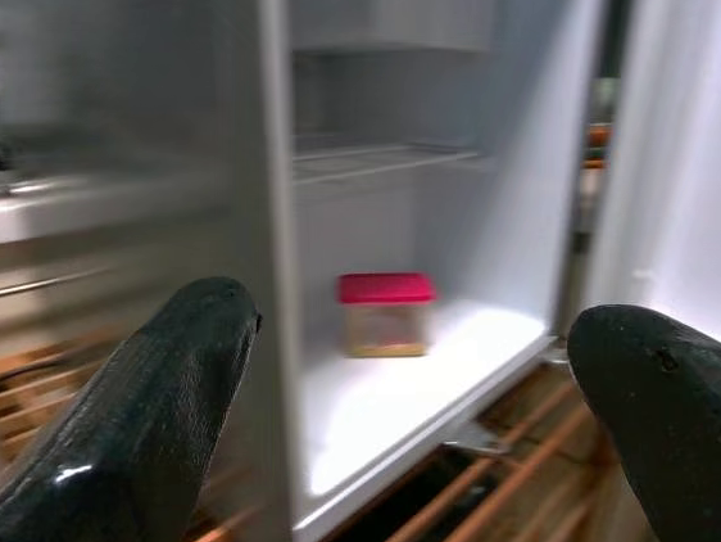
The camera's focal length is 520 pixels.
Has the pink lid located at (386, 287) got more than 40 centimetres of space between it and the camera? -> yes
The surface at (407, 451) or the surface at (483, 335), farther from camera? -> surface at (483, 335)
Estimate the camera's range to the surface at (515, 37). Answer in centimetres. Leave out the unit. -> 47.3
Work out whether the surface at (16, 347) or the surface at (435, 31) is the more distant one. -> surface at (16, 347)
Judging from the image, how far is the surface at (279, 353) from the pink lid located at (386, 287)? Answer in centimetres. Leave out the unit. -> 22.7
